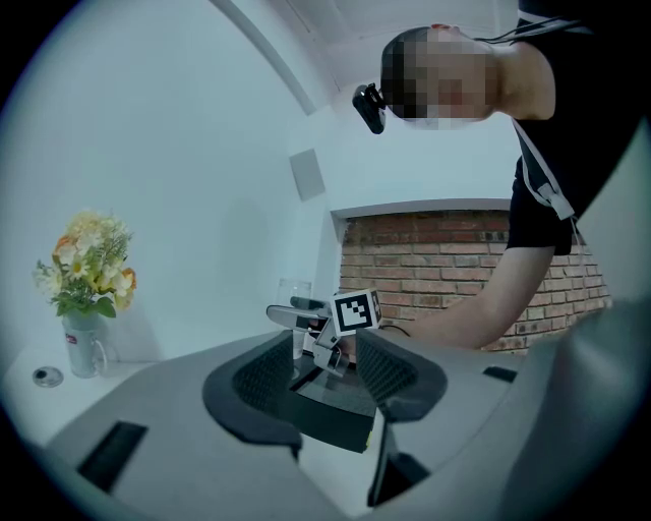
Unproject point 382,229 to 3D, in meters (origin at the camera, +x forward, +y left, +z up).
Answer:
(0.740, -0.289, 0.147)

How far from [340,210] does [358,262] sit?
26.9 centimetres

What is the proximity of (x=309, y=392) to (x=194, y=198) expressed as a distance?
534 millimetres

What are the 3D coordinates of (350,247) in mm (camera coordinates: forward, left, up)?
(793, -129, 56)

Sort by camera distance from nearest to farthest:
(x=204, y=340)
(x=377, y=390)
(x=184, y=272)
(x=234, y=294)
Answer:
(x=377, y=390) → (x=184, y=272) → (x=204, y=340) → (x=234, y=294)

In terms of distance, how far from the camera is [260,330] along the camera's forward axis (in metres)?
0.535

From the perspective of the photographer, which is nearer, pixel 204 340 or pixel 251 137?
pixel 204 340

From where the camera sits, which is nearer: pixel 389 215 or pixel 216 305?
pixel 216 305

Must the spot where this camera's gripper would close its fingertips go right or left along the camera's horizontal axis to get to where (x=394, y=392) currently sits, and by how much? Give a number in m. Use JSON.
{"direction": "right", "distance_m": 0.026}

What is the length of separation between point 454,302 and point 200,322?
89.8 cm

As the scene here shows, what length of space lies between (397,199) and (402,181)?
0.101 m

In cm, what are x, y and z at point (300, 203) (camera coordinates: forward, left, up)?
(75.9, 12.9, 28.6)

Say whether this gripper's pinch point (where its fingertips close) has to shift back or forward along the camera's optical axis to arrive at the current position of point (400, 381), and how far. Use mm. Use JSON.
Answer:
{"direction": "back", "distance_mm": 55}

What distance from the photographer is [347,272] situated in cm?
76.4

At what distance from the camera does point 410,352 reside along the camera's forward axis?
6.0 centimetres

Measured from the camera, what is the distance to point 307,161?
648mm

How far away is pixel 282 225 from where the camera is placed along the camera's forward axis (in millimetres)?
653

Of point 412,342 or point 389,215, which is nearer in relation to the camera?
point 412,342

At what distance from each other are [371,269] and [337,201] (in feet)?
1.203

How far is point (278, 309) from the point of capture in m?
0.256

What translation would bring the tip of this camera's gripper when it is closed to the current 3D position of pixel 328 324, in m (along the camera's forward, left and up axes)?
(0.121, 0.004, -0.050)

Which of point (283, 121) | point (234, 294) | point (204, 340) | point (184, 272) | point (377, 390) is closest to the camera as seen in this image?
point (377, 390)

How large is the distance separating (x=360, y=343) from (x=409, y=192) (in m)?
0.679

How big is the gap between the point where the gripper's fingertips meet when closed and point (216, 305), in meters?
0.450

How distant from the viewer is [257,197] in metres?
0.534

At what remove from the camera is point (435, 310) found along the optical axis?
53.9 cm

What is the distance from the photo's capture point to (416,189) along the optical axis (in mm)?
566
